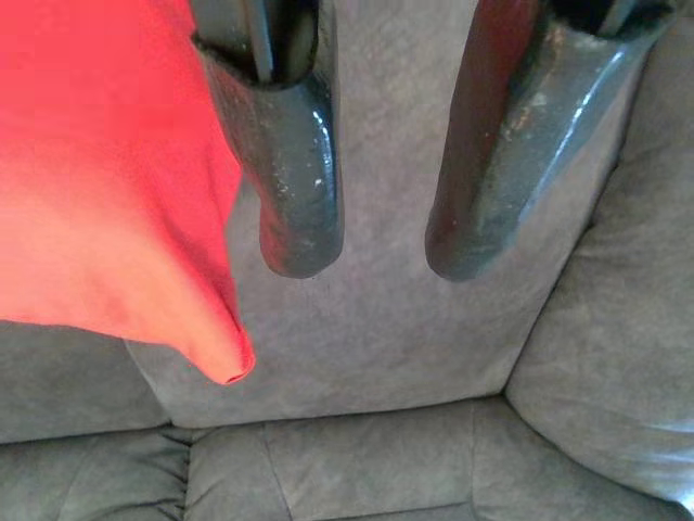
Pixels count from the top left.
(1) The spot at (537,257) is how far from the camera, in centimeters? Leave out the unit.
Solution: 42.4
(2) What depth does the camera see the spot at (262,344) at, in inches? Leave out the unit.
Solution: 18.0
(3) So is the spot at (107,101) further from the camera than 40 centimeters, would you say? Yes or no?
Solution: no
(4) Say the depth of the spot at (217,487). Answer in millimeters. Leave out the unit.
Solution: 550
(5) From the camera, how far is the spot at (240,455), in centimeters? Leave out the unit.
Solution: 56.3
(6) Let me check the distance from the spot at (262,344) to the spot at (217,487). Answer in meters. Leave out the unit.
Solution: 0.238
